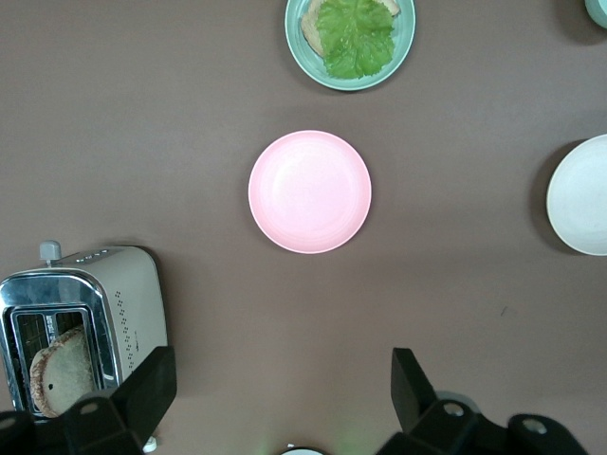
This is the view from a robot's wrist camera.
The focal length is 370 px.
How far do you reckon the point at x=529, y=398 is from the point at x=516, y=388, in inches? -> 1.3 in
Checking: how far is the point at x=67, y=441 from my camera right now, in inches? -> 3.7 in
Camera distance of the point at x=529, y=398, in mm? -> 672 mm
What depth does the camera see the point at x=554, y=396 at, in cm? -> 67.0 cm
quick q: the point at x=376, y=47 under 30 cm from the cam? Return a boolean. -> False
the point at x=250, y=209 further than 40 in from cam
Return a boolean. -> False
